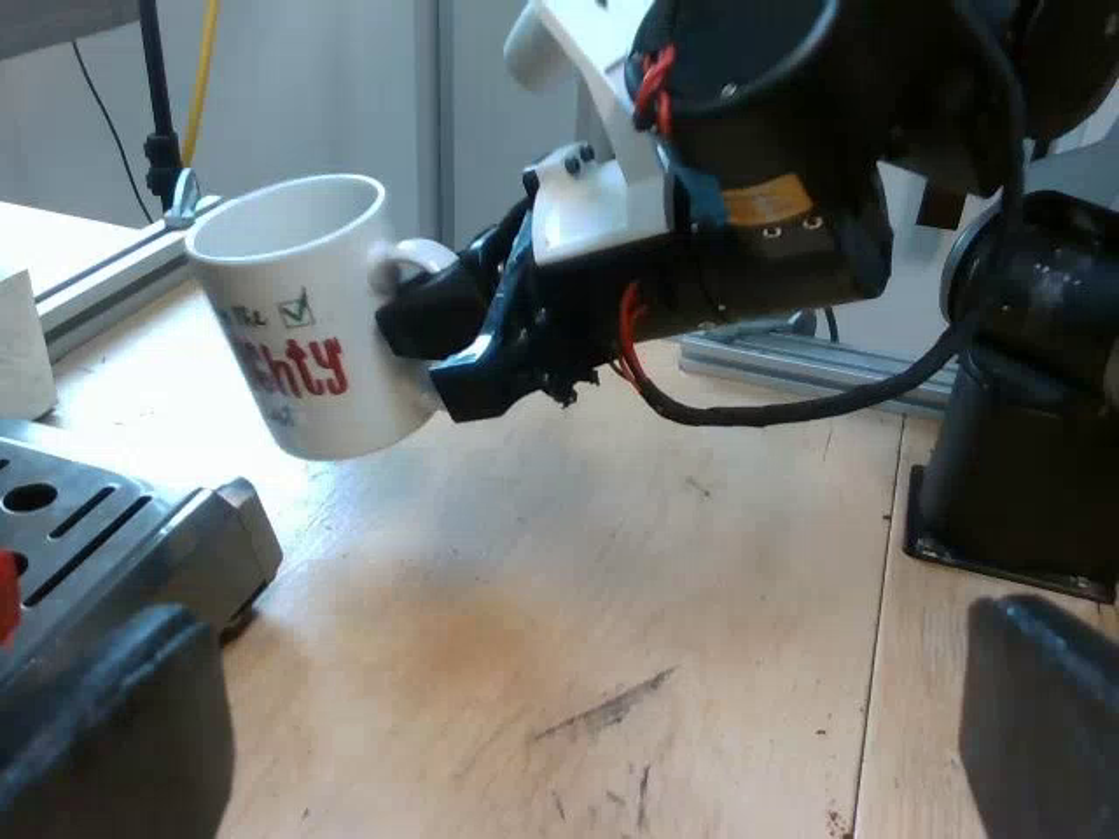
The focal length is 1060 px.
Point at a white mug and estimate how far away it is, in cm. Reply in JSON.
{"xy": [306, 315], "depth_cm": 40.0}
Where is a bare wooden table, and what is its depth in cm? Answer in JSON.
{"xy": [577, 595], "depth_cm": 46.0}
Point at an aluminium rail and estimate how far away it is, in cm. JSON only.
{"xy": [787, 359], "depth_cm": 63.4}
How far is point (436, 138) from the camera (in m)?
1.443
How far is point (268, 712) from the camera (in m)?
0.392
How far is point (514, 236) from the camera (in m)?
0.371
